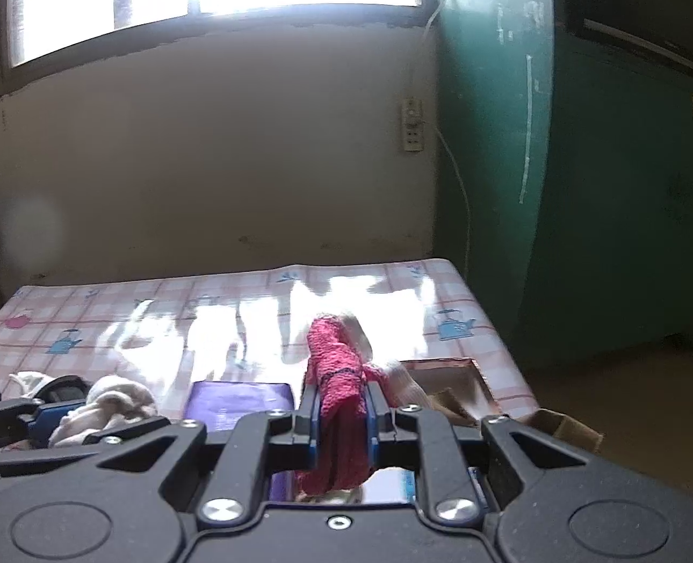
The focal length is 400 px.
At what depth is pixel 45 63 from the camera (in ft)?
2.726

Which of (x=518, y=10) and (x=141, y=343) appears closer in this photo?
(x=141, y=343)

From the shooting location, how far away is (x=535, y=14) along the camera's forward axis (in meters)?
0.540

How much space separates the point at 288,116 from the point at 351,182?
28.2 cm

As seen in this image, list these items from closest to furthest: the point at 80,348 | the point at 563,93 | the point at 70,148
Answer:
1. the point at 80,348
2. the point at 563,93
3. the point at 70,148

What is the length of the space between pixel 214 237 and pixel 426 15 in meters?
0.960

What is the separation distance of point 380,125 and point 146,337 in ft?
2.985

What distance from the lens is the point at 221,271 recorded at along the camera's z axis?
4.214ft

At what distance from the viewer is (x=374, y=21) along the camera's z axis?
38.69 inches

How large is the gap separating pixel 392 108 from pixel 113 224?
95.1 centimetres

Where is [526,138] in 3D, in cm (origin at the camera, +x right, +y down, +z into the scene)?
(34.5, -27.6, 67.6)

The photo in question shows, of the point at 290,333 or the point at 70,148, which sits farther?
the point at 70,148

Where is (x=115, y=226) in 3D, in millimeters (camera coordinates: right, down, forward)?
(-750, -184, 1140)

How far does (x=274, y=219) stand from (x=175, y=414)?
0.898 m

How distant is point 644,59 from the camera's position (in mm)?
526

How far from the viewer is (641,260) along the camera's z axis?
2.491ft

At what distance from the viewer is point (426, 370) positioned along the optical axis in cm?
41.9

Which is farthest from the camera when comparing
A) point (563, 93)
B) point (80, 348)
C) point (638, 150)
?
point (638, 150)

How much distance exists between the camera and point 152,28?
2.888 feet

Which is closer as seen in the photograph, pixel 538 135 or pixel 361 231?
pixel 538 135

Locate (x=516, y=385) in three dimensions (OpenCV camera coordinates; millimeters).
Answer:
(197, 119, 421)

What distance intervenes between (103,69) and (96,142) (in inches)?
9.11

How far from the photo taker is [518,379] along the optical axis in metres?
0.431
